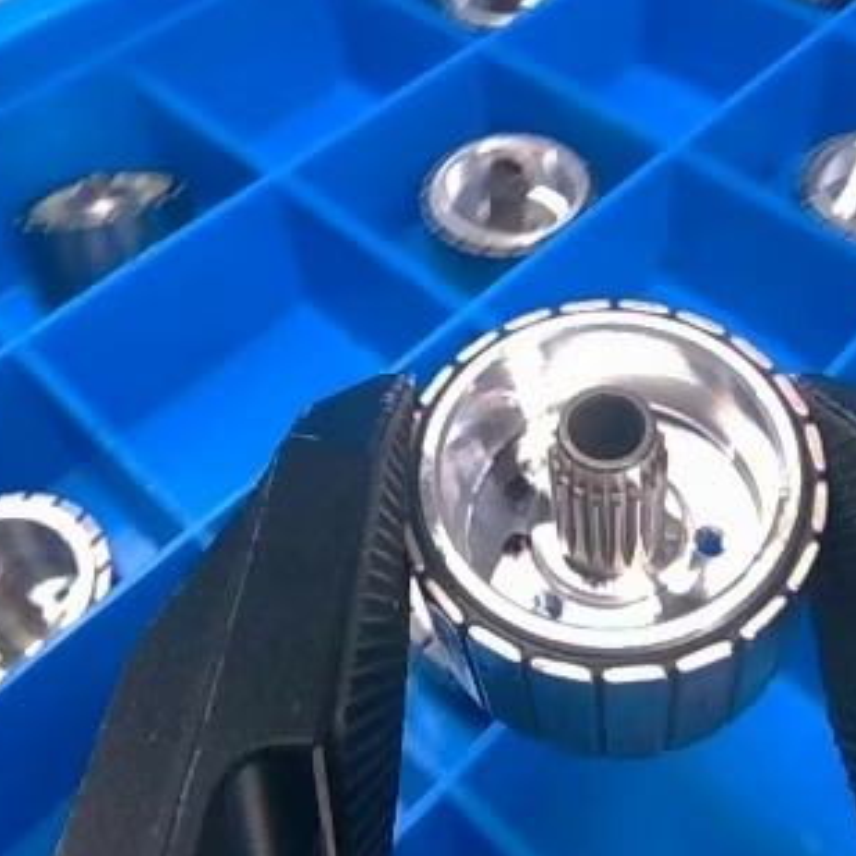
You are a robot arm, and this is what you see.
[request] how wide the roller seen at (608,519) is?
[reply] 3.1 centimeters.
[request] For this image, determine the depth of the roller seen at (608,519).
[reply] 8.4 centimeters.
